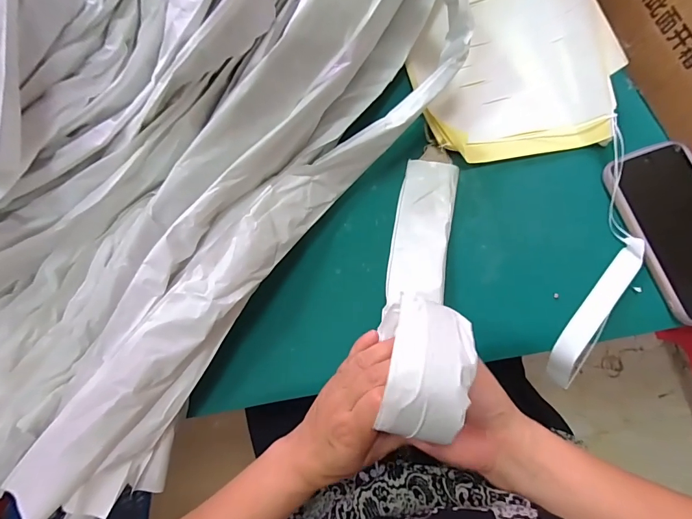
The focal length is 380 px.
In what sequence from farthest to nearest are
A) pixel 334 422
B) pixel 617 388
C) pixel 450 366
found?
pixel 617 388, pixel 334 422, pixel 450 366

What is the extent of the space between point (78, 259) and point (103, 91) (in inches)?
6.37

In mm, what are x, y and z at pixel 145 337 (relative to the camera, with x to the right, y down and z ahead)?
(-174, 67, 327)

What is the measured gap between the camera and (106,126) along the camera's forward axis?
334 millimetres

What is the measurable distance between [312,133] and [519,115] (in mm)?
220

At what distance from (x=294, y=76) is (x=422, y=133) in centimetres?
15.6

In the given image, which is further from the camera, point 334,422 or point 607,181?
point 607,181

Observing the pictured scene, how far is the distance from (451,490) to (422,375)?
4.92 inches

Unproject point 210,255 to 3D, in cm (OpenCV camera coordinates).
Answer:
(-12.0, -0.3, 33.4)

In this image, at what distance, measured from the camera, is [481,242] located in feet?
1.28

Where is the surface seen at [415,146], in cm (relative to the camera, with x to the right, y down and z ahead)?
(7.5, -12.3, 41.3)

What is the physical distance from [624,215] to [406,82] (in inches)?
10.44

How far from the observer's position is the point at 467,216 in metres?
0.40

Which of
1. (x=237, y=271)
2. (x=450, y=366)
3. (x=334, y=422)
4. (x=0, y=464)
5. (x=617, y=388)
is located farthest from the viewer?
(x=617, y=388)

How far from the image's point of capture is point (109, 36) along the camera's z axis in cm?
35.8

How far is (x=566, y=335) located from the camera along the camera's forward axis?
0.35 m

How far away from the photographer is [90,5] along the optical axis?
1.129 feet

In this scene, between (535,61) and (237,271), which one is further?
(535,61)

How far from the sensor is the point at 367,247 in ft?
1.31

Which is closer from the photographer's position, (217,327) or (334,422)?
(334,422)

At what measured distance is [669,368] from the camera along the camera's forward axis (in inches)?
39.35

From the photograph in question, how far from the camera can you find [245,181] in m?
0.36

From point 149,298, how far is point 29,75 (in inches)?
8.52
